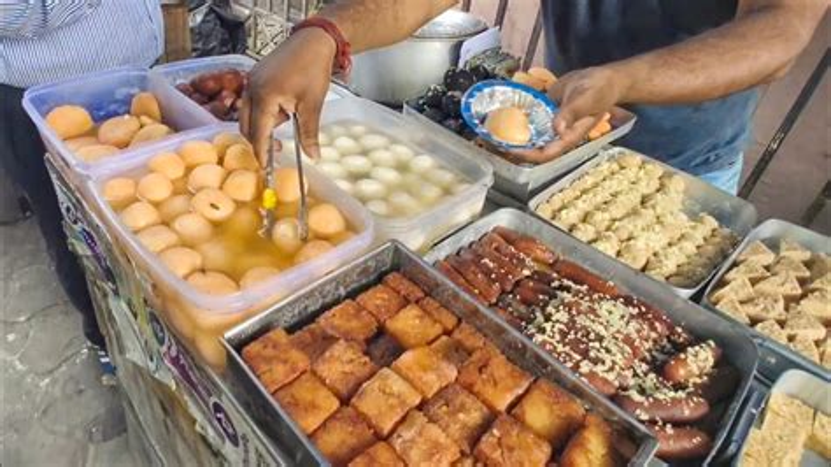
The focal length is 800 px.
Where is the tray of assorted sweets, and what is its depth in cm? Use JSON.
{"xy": [649, 216], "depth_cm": 112.1}
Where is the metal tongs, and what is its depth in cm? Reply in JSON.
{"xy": [274, 195], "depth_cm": 92.5}
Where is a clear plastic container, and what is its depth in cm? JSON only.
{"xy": [221, 308], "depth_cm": 80.0}
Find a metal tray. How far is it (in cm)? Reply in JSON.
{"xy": [540, 172], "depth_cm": 110.0}
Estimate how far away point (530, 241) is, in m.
1.001
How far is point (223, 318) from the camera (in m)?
0.814
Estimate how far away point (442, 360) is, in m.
0.820
